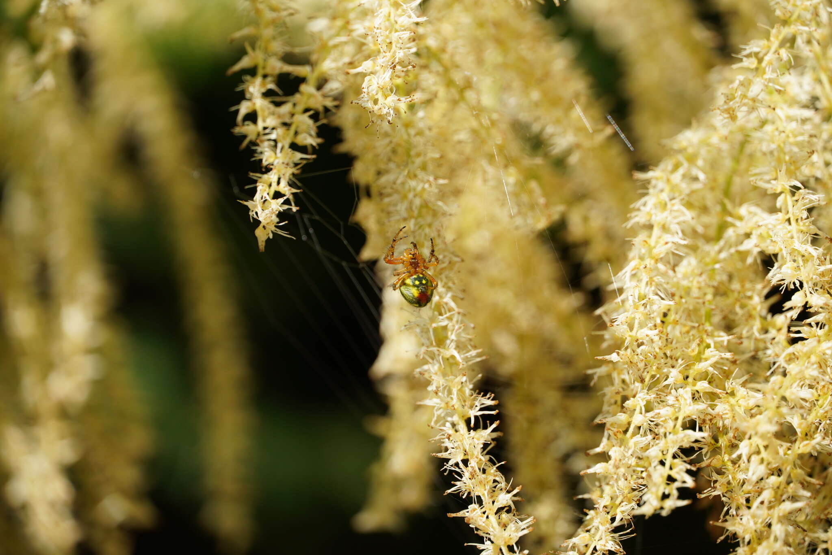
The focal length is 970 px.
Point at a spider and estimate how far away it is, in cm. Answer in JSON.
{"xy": [412, 272], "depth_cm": 12.5}
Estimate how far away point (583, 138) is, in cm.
14.7
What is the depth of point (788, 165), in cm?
11.4
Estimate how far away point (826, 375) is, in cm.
10.5
